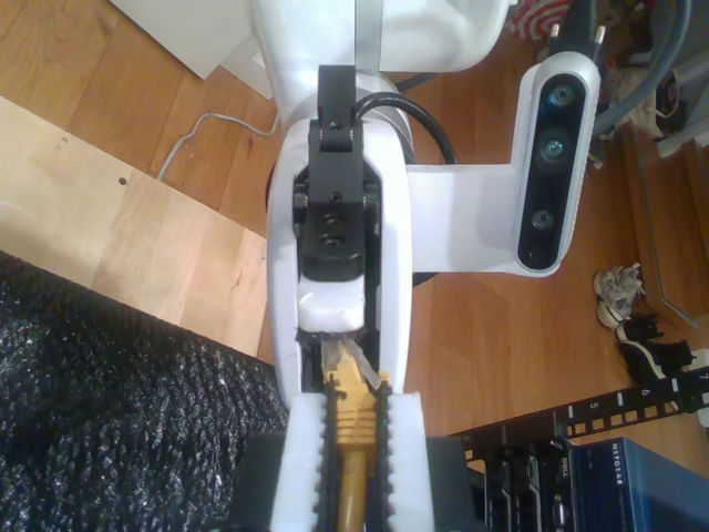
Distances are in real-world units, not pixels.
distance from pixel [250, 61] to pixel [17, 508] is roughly 167 cm
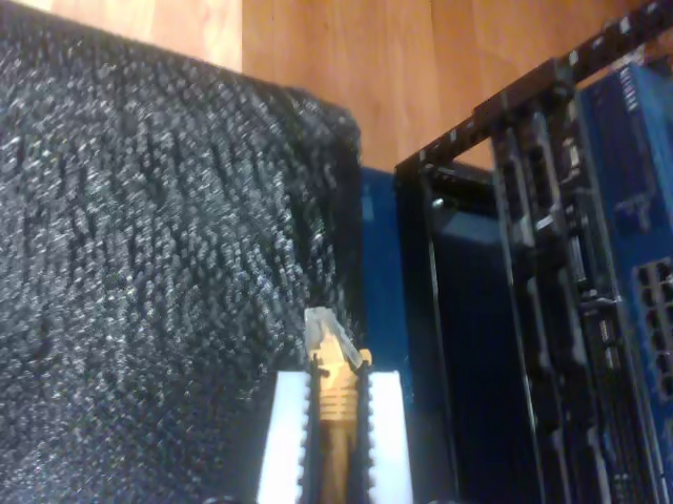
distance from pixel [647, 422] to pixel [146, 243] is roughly 34 cm
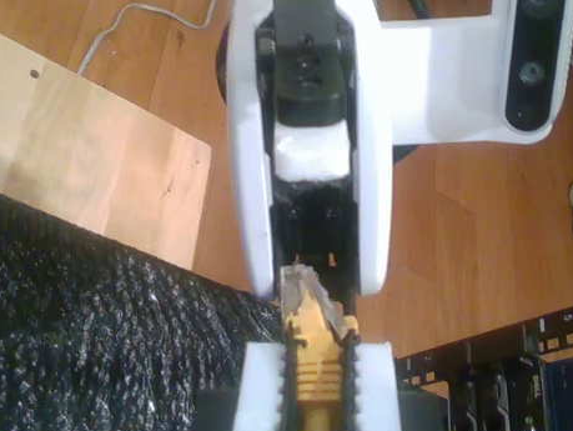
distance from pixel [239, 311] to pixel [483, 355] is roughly 19 cm
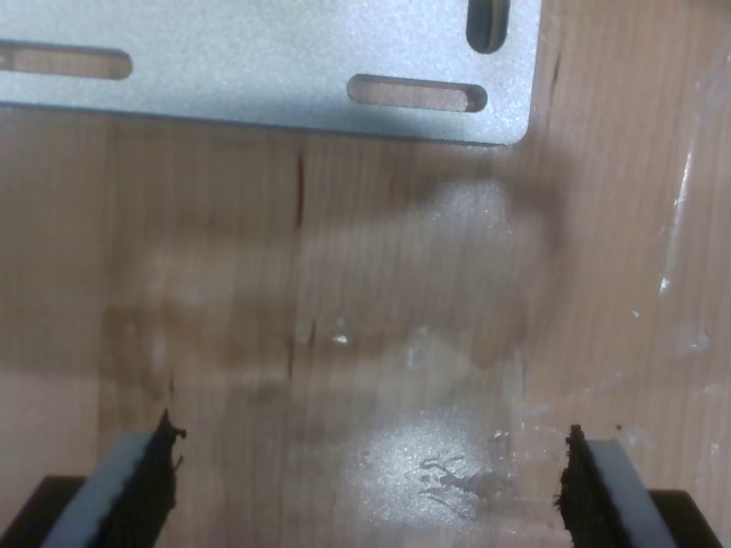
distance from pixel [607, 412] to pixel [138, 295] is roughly 11 cm
